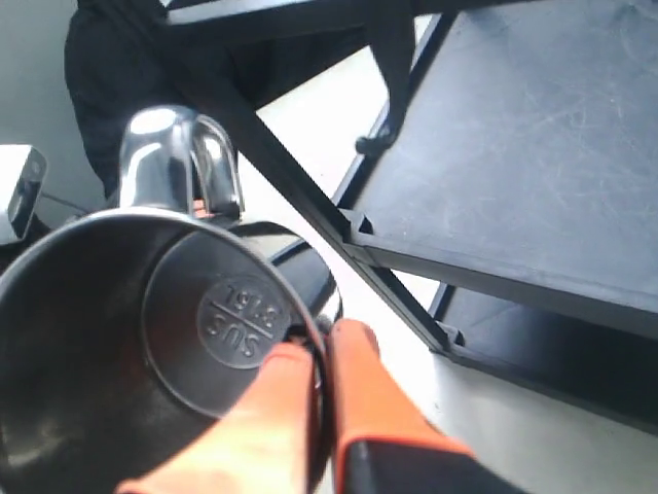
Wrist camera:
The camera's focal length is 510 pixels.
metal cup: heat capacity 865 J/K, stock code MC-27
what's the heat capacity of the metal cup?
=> 865 J/K
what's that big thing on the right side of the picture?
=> it's a dark shelf unit with flat shelves and a black frame.
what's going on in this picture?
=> orange gripper fingers are pinching the rim of a shiny metal cup, with a dark shelf unit standing on a pale floor behind it.
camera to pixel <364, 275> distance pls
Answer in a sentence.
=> Looking through the camera, pixel <364, 275> is about 12.8 in away.
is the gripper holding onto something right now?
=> yes, it is
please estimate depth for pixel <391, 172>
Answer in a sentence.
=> Looking through the camera, pixel <391, 172> is about 12.8 in away.
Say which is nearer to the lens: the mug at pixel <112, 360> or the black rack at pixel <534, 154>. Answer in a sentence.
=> The mug at pixel <112, 360> and the black rack at pixel <534, 154> differ in depth, and the closer of them is the mug.
